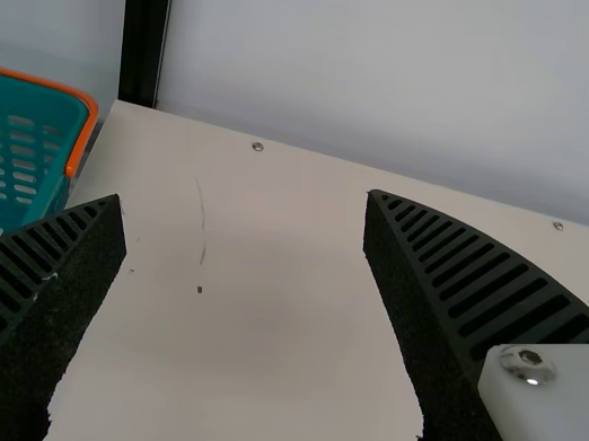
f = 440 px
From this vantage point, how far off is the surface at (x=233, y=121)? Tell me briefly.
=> 56.1 cm from the camera.
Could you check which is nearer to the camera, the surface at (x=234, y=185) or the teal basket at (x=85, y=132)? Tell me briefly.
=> Going with the teal basket at (x=85, y=132).
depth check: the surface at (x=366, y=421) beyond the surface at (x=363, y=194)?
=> no
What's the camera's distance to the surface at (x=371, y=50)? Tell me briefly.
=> 50.0 cm or so.
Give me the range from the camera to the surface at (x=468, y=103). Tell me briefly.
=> Approximately 55.8 cm.
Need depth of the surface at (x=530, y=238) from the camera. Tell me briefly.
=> Close to 62.0 cm.
